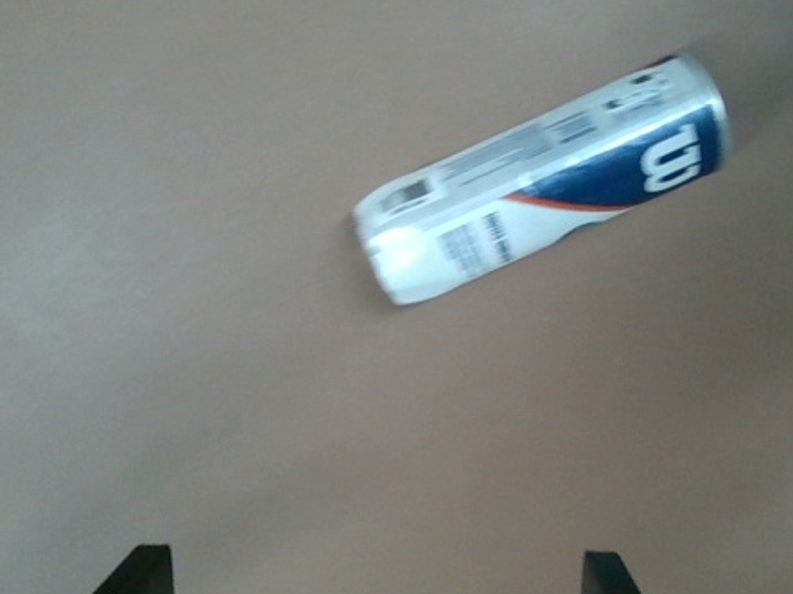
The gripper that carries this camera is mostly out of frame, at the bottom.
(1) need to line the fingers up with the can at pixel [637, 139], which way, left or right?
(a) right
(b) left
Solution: a
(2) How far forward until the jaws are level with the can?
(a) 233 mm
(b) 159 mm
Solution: a
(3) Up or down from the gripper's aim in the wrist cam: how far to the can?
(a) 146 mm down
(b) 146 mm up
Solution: b
